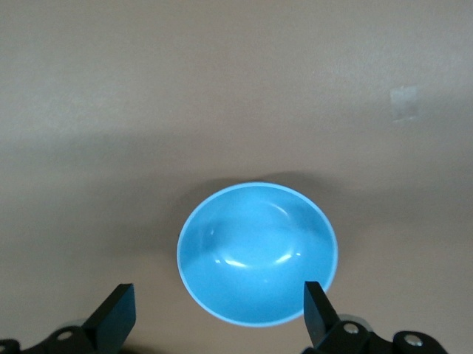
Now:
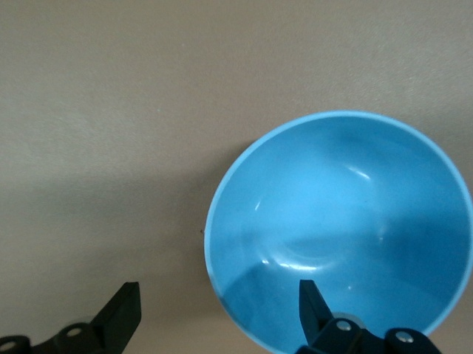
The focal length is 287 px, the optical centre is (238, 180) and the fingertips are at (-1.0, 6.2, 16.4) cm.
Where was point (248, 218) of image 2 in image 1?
[207, 234]
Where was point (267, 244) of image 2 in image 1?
[220, 250]
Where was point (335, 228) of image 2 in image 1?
[264, 243]
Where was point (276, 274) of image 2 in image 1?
[223, 269]
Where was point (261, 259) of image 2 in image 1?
[214, 259]
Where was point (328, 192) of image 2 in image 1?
[261, 221]
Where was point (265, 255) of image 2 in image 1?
[218, 257]
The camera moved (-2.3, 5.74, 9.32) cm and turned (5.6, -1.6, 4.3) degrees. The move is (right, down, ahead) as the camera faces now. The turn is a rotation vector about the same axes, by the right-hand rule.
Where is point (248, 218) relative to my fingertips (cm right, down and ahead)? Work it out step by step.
Same point in image 1: (207, 234)
Lens distortion: small
With the camera's turn undone = (207, 234) rotated by (-5.6, 1.6, -4.3) degrees = (220, 265)
Disparity in y = 265 - 218 = 47 px
Pixels from centre = 265 - 180 = 85 px
Depth = (focal length * move down - pixels from centre * move ahead) / disparity = (287 * 5.74 - 85 * 9.32) / 47 = (1647.38 - 792.2) / 47 = 855.18 / 47 = 18.2 cm
Right of the camera = (x - centre x) * depth / focal length = (248 - 238) * 18.2 / 287 = 0.6 cm
Down from the camera = (y - centre y) * depth / focal length = (218 - 180) * 18.2 / 287 = 2.4 cm
Offset = (right, down, depth) - fingertips = (0.6, 2.4, 18.2) - (-1.0, 6.2, 16.4) = (1.6, -3.8, 1.8) cm
Would closing now pinch that exact spot? no
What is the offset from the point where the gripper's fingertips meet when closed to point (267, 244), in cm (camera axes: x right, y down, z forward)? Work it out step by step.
Same point in image 1: (220, 250)
Lens distortion: small
With the camera's turn undone = (220, 250) rotated by (-5.6, 1.6, -4.3) degrees = (234, 281)
Disparity in y = 281 - 244 = 37 px
Pixels from centre = 281 - 180 = 101 px
Depth = (focal length * move down - pixels from centre * move ahead) / disparity = (287 * 5.74 - 101 * 9.32) / 37 = (1647.38 - 941.32) / 37 = 706.06 / 37 = 19.1 cm
Right of the camera = (x - centre x) * depth / focal length = (267 - 238) * 19.1 / 287 = 1.9 cm
Down from the camera = (y - centre y) * depth / focal length = (244 - 180) * 19.1 / 287 = 4.3 cm
Offset = (right, down, depth) - fingertips = (1.9, 4.3, 19.1) - (-1.0, 6.2, 16.4) = (2.9, -1.9, 2.7) cm
Would closing now pinch that exact spot? no
